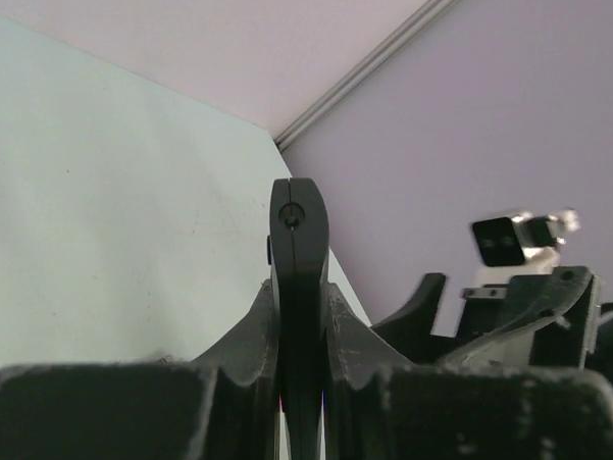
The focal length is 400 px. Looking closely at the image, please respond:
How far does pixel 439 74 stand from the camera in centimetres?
80.6

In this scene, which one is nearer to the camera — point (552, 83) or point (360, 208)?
point (552, 83)

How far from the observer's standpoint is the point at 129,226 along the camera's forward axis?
455 mm

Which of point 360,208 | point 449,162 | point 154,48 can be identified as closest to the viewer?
point 154,48

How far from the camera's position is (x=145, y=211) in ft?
1.604

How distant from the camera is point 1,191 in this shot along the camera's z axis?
362 mm

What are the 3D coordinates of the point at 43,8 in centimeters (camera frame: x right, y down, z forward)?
(-32.7, -27.5, 49.3)

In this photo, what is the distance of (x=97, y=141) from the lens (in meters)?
0.491

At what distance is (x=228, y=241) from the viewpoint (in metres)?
0.586

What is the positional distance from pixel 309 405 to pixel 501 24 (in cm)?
86.4

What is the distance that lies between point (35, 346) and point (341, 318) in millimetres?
309

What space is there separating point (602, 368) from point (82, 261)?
44.2 centimetres

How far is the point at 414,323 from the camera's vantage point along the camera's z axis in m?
0.308

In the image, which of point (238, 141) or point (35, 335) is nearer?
point (35, 335)

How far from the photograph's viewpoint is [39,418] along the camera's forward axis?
0.123 ft

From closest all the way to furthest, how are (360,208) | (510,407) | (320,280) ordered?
(510,407) → (320,280) → (360,208)

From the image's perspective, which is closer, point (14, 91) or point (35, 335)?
point (35, 335)

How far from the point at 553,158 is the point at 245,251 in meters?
0.564

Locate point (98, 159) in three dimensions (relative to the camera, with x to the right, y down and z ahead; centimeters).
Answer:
(-24.9, -8.4, 47.7)

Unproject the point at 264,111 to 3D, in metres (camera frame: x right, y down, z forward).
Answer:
(-0.092, -0.260, 0.874)

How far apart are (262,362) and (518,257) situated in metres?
0.282

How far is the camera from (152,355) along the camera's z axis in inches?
15.18

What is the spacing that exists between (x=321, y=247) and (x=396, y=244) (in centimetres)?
77.6
